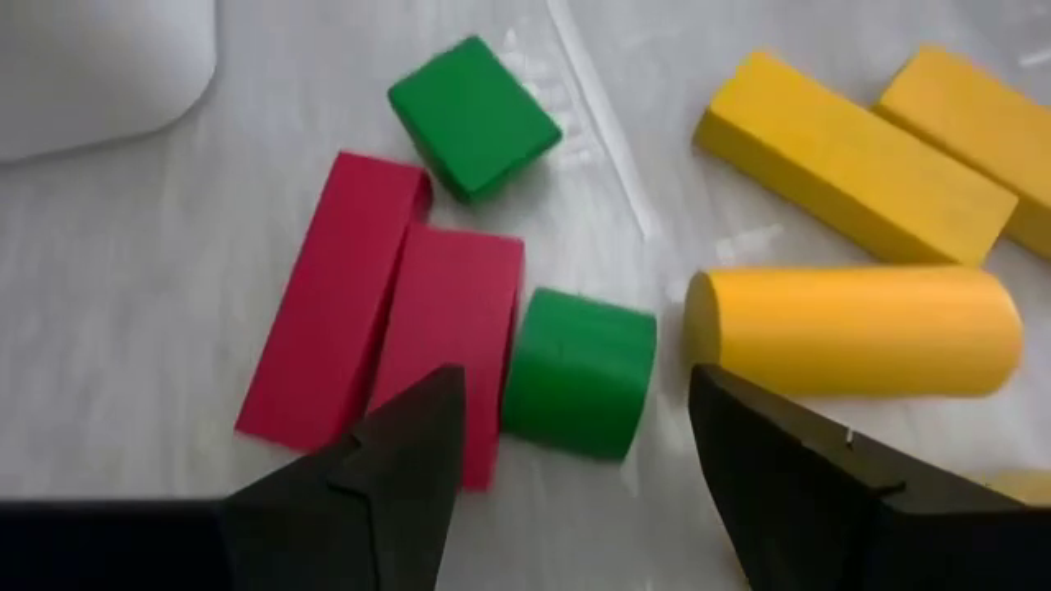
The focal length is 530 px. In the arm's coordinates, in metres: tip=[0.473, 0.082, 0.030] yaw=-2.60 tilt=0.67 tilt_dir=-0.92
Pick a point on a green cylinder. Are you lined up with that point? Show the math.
Green cylinder: at (578, 370)
Going straight down, the gripper lands at: (574, 388)
Offset right in the picture ≈ 0.000 m
Offset up in the picture ≈ 0.004 m
Picture right, in the arm's axes = (cos(yaw), sin(yaw)) = (cos(-2.60), sin(-2.60)) = (-0.857, -0.516)
Picture up, in the arm's axes = (-sin(yaw), cos(yaw)) = (0.516, -0.857)
Move = offset right × picture right + offset up × picture up = 0.000 × (-0.857, -0.516) + 0.004 × (0.516, -0.857) = (0.002, -0.003) m
Target = tip + move = (0.473, 0.082) + (0.002, -0.003) = (0.475, 0.079) m
Distance to move = √(0.002² + (-0.003)²) = 0.004 m
Lined up (within 0.02 m)? 0.004 < 0.02, so yes
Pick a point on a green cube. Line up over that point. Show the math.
Green cube: at (473, 114)
Going straight down, the gripper lands at: (574, 388)
Offset right in the picture ≈ -0.024 m
Offset up in the picture ≈ 0.068 m
Picture right, in the arm's axes = (cos(yaw), sin(yaw)) = (cos(-2.60), sin(-2.60)) = (-0.857, -0.516)
Picture up, in the arm's axes = (-sin(yaw), cos(yaw)) = (0.516, -0.857)
Move = offset right × picture right + offset up × picture up = -0.024 × (-0.857, -0.516) + 0.068 × (0.516, -0.857) = (0.056, -0.046) m
Target = tip + move = (0.473, 0.082) + (0.056, -0.046) = (0.529, 0.036) m
Distance to move = √(0.056² + (-0.046)²) = 0.072 m
Lined up before the move (within 0.02 m)? 0.072 ≥ 0.02, so no
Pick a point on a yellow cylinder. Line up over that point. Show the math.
Yellow cylinder: at (854, 329)
Going straight down, the gripper lands at: (574, 388)
Offset right in the picture ≈ 0.057 m
Offset up in the picture ≈ 0.011 m
Picture right, in the arm's axes = (cos(yaw), sin(yaw)) = (cos(-2.60), sin(-2.60)) = (-0.857, -0.516)
Picture up, in the arm's axes = (-sin(yaw), cos(yaw)) = (0.516, -0.857)
Move = offset right × picture right + offset up × picture up = 0.057 × (-0.857, -0.516) + 0.011 × (0.516, -0.857) = (-0.043, -0.039) m
Target = tip + move = (0.473, 0.082) + (-0.043, -0.039) = (0.430, 0.043) m
Distance to move = √((-0.043)² + (-0.039)²) = 0.058 m
Lined up before the move (within 0.02 m)? 0.058 ≥ 0.02, so no
